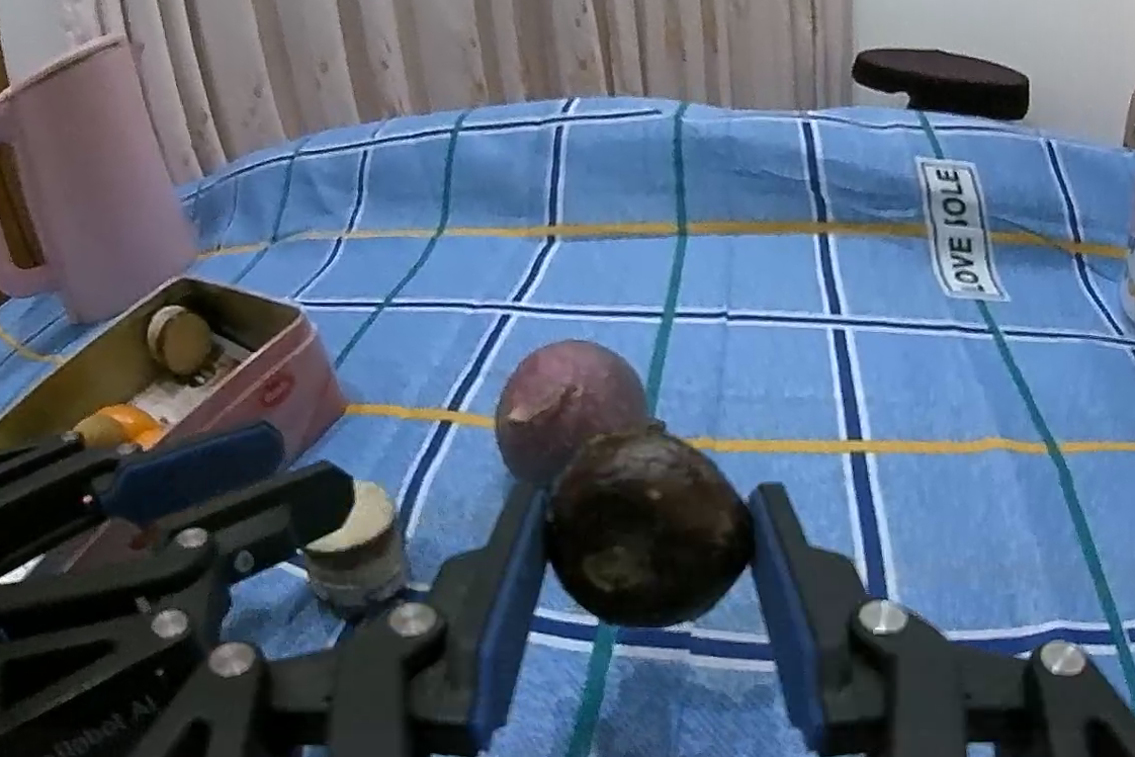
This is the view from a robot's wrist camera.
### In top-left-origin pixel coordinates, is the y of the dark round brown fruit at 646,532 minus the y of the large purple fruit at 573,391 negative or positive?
Positive

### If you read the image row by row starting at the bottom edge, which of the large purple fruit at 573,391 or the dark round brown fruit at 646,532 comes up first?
The dark round brown fruit

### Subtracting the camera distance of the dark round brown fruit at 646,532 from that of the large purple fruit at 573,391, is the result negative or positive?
Positive

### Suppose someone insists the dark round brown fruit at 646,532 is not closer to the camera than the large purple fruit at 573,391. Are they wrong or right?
Wrong

